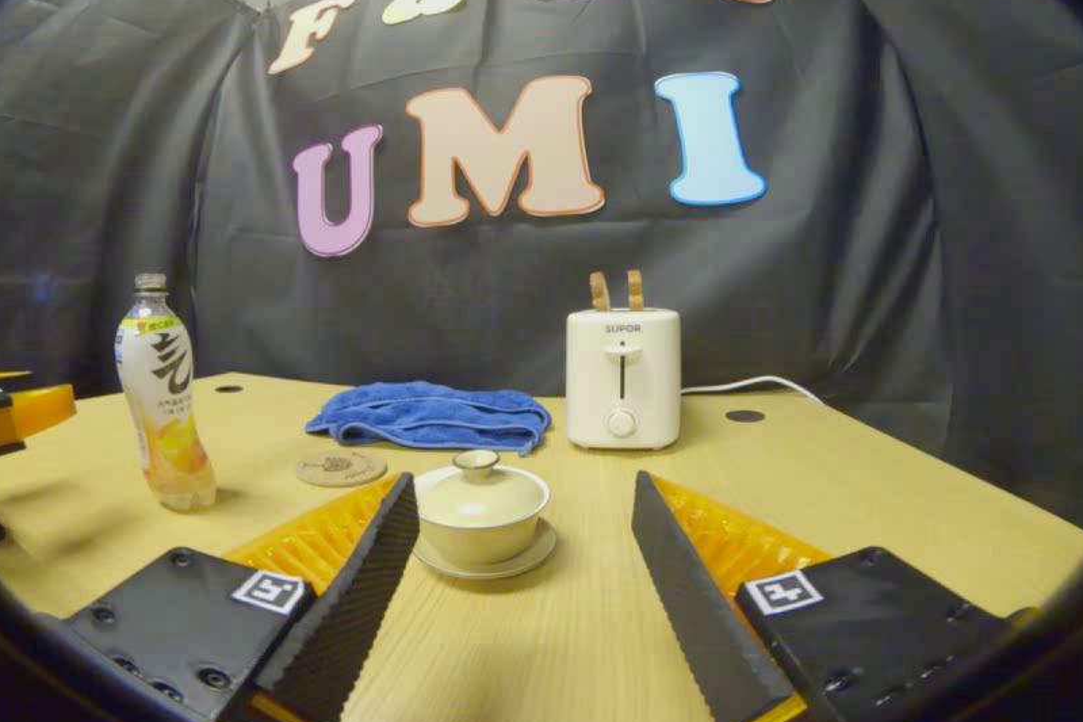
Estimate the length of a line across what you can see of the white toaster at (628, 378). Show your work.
Real size ≈ 12.5 cm
Edges: (565, 377), (679, 379)
Apparent size = √((679 - 565)² + (379 - 377)²) = 114 px
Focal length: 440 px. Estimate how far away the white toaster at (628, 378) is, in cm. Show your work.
Distance = focal length × real size / apparent size = 440 × 12.5 / 114 = 48.2 cm
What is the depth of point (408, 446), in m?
0.469
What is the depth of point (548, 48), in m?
0.782
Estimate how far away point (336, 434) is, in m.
0.459
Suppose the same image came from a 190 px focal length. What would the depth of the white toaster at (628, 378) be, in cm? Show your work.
Distance = focal length × real size / apparent size = 190 × 12.5 / 114 = 20.8 cm
